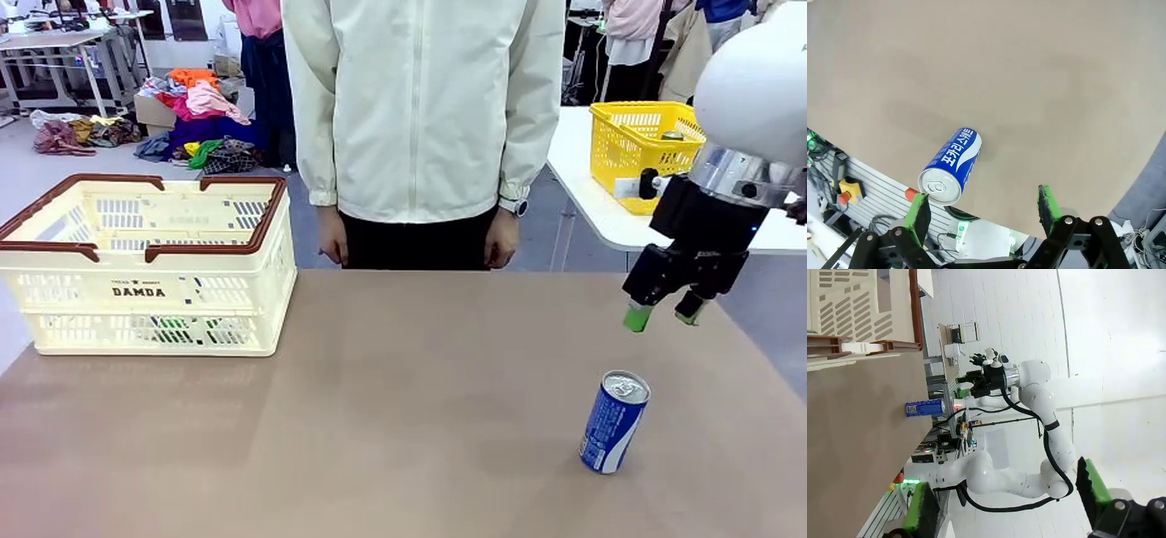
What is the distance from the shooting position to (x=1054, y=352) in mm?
4189

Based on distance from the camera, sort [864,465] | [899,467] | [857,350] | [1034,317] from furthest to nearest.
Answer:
[1034,317]
[899,467]
[864,465]
[857,350]

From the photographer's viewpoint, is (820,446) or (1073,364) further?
(1073,364)

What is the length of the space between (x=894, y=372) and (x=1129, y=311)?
4333 millimetres

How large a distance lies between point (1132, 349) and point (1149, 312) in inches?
29.46

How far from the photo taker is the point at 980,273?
390.2 cm

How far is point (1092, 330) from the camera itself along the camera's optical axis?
402.9 centimetres

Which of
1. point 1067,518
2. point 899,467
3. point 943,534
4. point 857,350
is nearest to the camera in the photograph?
point 857,350

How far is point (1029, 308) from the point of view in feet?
13.15

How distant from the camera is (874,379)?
0.65 meters

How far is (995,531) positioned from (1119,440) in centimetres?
279.2

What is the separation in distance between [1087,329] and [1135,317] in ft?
3.04

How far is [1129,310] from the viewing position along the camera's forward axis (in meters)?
3.86

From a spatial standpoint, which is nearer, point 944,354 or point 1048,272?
point 944,354

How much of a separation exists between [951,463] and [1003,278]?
3.62 m

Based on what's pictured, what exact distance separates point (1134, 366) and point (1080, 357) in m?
1.04

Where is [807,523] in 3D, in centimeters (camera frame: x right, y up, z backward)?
(-27.7, -18.4, -31.8)

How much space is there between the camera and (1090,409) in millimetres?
4413

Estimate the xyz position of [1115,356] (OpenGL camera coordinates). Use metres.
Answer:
(2.187, 0.805, -4.114)

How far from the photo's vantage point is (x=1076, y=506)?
3830 mm

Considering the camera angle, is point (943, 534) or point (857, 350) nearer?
point (857, 350)

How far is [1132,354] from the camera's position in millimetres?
4070

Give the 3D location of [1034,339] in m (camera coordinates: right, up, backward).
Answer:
(0.765, 1.039, -4.154)
